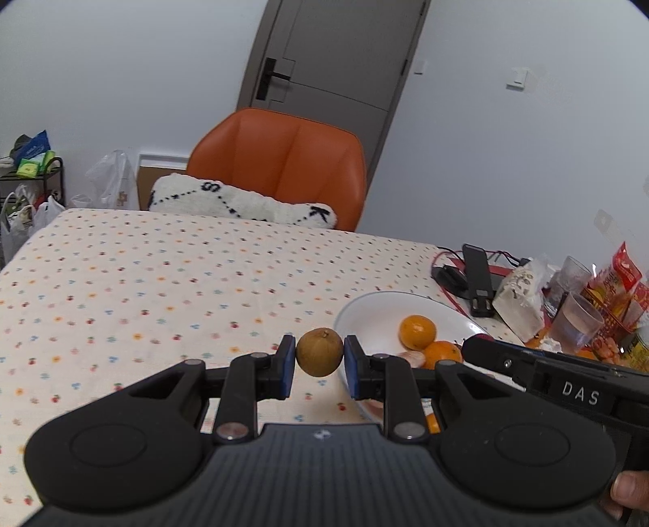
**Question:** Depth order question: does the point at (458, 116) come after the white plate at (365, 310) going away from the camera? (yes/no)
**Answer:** yes

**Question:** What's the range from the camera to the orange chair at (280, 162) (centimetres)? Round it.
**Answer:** Estimated at 77 cm.

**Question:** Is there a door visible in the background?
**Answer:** Yes, a grey door is visible in the background.

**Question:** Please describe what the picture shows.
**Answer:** The picture shows a black gripper above a table with a patterned cloth, on which there are a white plate of orange fruit and assorted items, with a chair and a door beyond.

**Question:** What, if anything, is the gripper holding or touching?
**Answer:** A small brown round object

